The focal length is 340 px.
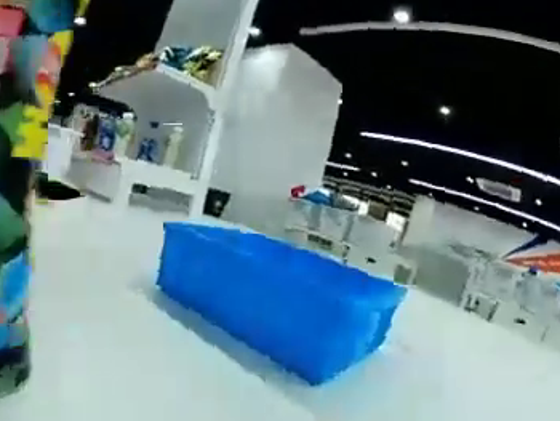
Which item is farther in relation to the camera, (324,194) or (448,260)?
(324,194)

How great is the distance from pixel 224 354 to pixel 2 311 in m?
0.170

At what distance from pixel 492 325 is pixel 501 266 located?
146.6 cm

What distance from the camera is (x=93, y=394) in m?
0.140

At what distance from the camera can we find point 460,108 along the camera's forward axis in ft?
12.693

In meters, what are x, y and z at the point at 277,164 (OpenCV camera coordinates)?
(-0.016, -0.446, 3.222)

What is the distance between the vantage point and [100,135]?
1.268m

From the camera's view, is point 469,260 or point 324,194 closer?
point 469,260

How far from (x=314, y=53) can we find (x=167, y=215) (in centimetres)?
328.5

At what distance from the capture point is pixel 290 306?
0.801 ft

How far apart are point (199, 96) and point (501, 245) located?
8.716 m

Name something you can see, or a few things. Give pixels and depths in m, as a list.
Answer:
- blue box [282, 296]: 0.250 m
- white table [231, 416]: 0.162 m

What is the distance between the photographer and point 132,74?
117.6 centimetres

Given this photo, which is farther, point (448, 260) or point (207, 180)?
point (448, 260)

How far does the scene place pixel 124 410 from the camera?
136 mm

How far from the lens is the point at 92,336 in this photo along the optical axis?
198 mm

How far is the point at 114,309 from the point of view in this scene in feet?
0.837

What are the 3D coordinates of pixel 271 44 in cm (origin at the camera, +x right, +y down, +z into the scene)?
(-3.6, -183.3, 338.0)
